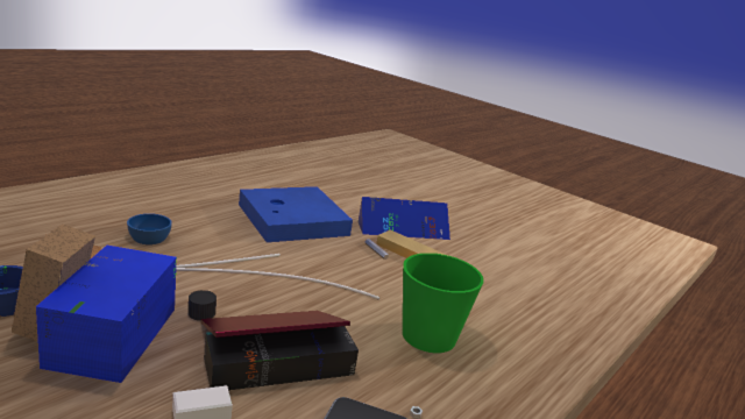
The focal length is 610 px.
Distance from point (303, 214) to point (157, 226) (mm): 190 millimeters
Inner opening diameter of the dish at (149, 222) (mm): 48 millimeters
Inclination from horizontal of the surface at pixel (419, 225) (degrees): 44°
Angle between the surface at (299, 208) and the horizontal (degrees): 0°
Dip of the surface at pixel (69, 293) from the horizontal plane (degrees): 0°
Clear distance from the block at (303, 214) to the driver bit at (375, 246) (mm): 29 millimeters
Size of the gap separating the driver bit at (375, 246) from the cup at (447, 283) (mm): 143 millimeters
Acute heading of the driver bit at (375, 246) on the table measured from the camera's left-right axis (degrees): 57°
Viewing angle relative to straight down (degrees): 68°
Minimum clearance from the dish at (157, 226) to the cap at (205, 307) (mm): 143 millimeters
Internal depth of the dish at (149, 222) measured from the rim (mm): 17 millimeters
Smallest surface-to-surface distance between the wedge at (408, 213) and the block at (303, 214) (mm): 20 millimeters
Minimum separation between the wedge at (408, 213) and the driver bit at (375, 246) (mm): 29 millimeters
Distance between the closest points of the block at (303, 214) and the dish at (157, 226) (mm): 114 millimeters
